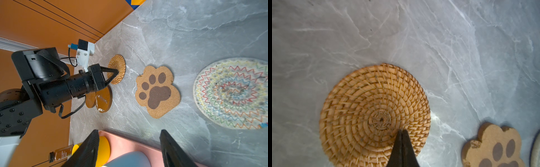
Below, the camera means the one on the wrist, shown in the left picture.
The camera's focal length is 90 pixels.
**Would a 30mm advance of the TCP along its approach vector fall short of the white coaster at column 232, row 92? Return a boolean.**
true

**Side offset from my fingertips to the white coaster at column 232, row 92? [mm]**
right: 162mm

